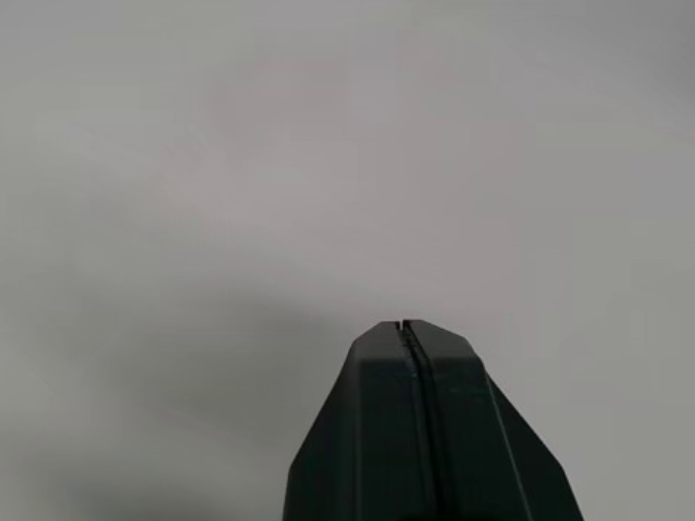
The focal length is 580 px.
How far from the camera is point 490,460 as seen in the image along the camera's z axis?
0.198 ft

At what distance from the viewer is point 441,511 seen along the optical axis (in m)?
0.06

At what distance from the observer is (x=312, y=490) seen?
6.2 cm

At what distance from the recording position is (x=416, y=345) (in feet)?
0.26

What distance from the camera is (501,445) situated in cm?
6.2

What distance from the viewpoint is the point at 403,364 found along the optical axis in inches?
2.84

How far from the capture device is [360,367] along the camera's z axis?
0.07 meters

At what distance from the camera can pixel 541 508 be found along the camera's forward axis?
0.190ft

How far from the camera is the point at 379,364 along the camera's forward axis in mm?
72
